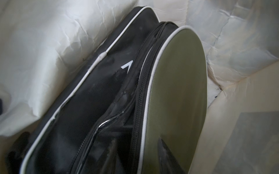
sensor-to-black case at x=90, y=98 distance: 10 cm
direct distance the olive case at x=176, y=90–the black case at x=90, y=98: 10 cm
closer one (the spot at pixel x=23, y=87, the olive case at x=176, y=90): The spot at pixel x=23, y=87
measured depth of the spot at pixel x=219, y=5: 13 cm
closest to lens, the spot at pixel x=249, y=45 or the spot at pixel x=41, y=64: The spot at pixel x=41, y=64
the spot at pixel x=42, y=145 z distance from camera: 8 cm
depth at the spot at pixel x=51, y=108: 9 cm
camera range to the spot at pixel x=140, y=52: 13 cm
